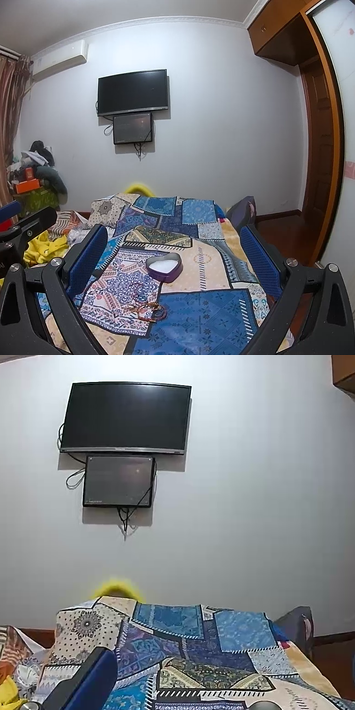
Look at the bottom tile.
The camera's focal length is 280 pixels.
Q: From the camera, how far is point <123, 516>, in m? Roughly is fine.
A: 1.61 m.
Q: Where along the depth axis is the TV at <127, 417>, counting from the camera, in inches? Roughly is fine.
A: 59 in.
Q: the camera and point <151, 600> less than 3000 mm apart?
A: yes
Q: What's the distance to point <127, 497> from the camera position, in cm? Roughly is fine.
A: The depth is 154 cm.
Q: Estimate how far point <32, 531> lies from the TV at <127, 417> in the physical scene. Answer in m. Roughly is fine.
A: approx 0.85 m
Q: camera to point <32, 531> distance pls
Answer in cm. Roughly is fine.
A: The camera is 156 cm from point <32, 531>.
